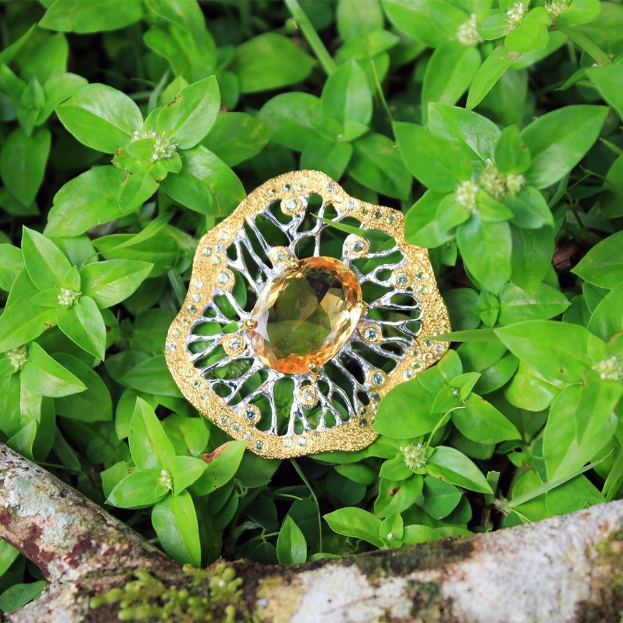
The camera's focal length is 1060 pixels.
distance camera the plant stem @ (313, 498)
about 205 millimeters
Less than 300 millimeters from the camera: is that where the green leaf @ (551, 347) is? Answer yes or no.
yes
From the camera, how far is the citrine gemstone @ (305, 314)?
about 196 millimeters
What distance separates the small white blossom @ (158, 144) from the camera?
about 202 millimeters
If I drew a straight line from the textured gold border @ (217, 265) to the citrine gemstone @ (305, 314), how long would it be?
about 21 millimeters
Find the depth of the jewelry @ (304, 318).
about 196 millimeters
